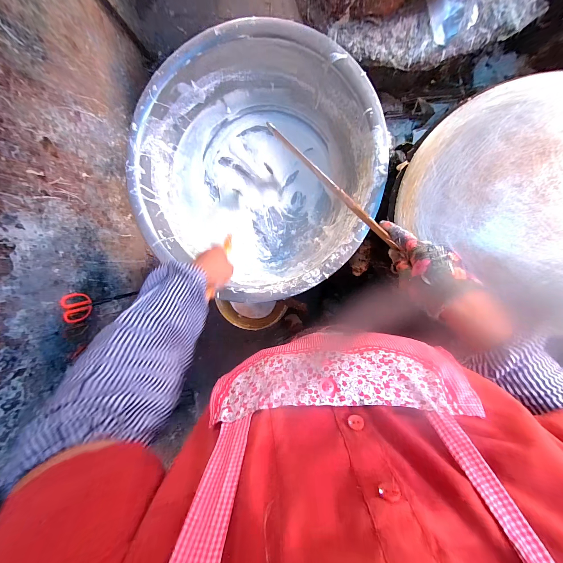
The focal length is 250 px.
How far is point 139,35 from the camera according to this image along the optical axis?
108.7 centimetres

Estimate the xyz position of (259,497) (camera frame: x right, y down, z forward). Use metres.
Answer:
(-0.014, 0.138, 0.158)

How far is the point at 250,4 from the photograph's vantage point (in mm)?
1210

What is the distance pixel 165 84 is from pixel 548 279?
0.75 meters

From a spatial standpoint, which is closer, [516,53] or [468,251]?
[468,251]

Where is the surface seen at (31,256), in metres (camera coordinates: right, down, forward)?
(-0.814, -0.081, 0.804)

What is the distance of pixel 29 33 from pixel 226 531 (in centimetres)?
127.2

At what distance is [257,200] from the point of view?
2.026ft

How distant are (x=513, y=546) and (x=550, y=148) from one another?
18.46 inches

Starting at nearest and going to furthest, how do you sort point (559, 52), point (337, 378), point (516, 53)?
1. point (337, 378)
2. point (559, 52)
3. point (516, 53)

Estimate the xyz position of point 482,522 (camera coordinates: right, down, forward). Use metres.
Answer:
(0.113, 0.136, 0.139)

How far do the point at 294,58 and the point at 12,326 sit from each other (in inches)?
42.57

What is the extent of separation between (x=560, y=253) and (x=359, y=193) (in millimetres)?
316

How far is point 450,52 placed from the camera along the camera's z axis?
0.45 metres

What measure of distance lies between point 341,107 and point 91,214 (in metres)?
1.02

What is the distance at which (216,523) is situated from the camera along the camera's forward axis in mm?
152

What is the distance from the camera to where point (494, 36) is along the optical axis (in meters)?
0.44

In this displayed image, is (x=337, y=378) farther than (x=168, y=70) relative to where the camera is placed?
No

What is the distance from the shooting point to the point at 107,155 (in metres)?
1.05

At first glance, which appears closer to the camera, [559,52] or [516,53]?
[559,52]

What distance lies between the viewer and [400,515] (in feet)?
0.45

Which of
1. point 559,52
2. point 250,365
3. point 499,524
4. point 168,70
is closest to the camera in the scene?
point 499,524

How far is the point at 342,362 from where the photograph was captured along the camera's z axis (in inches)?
9.68
